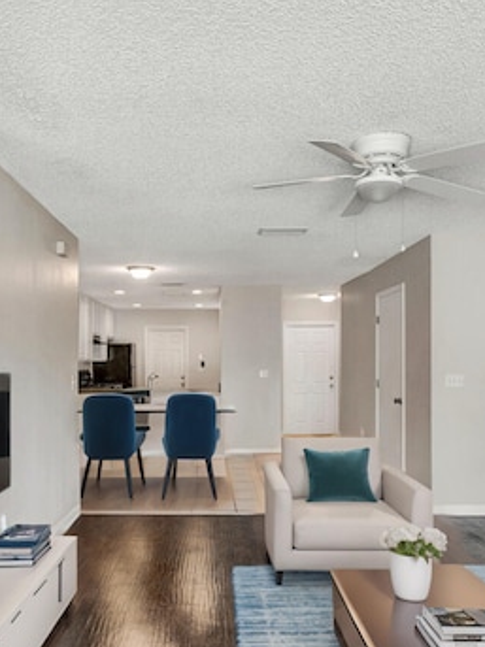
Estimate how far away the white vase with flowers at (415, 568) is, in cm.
250.2
